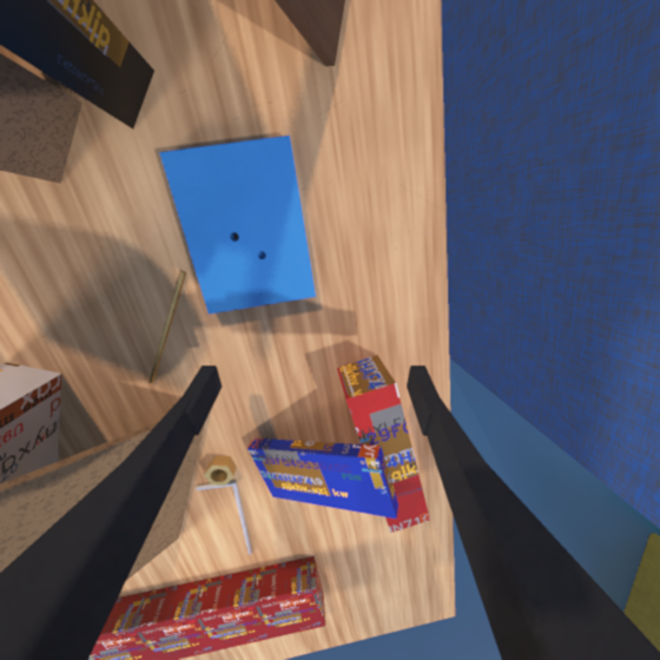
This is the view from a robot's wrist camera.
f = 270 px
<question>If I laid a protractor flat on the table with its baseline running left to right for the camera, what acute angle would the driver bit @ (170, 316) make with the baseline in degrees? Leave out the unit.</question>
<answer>66</answer>
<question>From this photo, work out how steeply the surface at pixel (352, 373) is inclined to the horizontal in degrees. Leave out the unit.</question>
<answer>90</answer>
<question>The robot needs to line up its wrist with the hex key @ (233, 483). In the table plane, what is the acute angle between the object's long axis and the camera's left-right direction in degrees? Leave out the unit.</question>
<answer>87</answer>
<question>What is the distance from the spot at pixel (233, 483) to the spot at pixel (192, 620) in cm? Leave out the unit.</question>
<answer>13.3</answer>
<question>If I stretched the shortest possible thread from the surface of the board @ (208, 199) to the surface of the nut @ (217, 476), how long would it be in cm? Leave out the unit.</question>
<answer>11.8</answer>
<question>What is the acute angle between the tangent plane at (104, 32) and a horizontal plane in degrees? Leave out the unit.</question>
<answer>90</answer>
